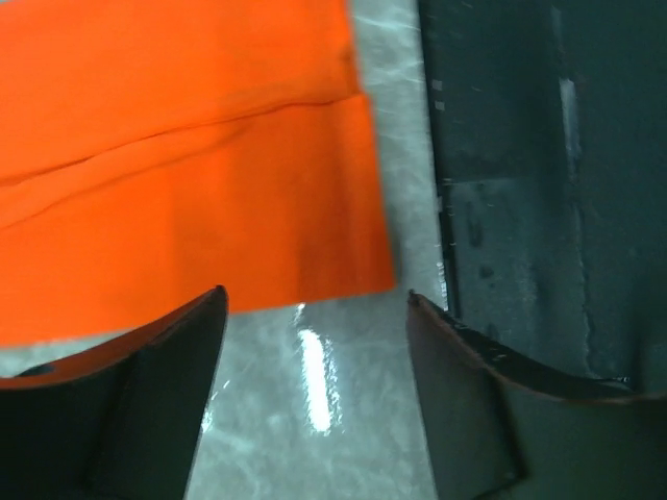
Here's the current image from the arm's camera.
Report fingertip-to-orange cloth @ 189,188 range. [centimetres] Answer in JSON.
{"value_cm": 12.9}
